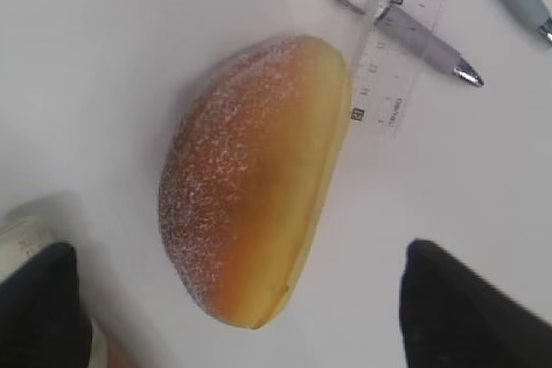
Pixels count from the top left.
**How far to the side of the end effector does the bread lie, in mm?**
right: 6 mm

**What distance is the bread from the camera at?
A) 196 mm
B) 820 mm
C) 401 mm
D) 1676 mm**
A)

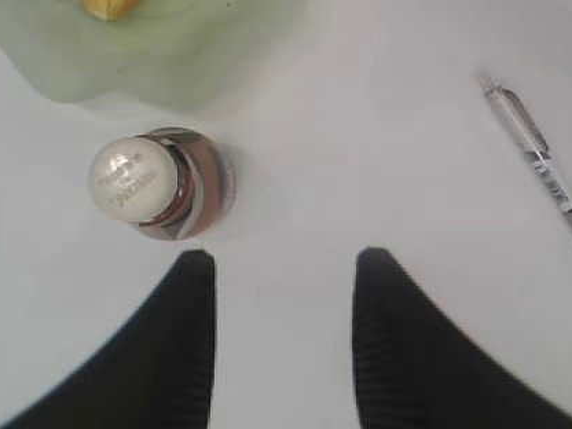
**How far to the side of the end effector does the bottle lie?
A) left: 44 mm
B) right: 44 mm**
A)

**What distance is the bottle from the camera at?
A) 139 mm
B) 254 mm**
B)

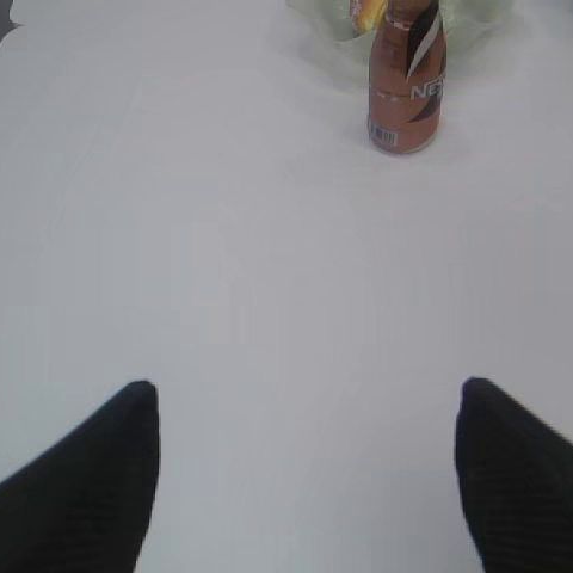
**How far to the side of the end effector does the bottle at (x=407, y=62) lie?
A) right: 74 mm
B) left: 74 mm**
A)

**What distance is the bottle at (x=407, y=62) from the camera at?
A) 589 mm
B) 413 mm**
B)

